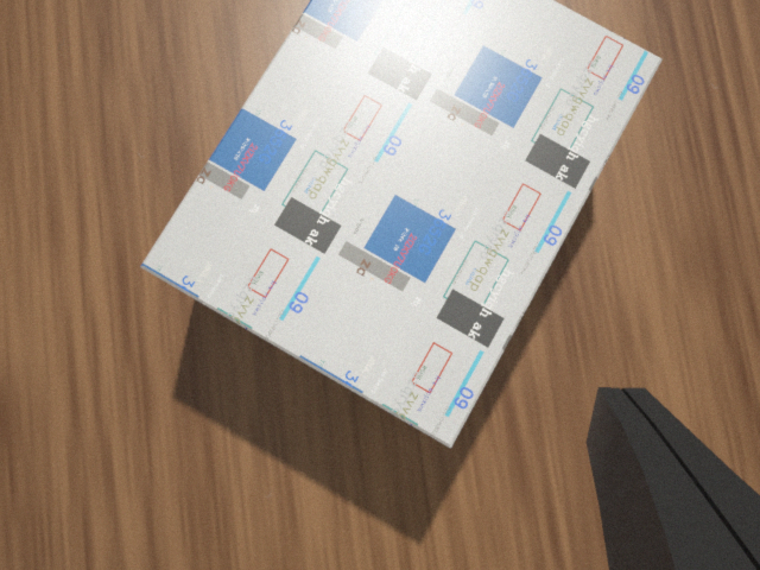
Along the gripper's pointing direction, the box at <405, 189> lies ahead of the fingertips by 9.7 cm.
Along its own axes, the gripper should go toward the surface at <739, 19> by 10.9 cm right and 2.9 cm up.
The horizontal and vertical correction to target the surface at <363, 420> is 4.1 cm left and 9.4 cm down.
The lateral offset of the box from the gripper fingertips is 2.8 cm left.
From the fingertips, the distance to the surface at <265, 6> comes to 21.8 cm.
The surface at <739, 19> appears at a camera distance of 25.6 cm.
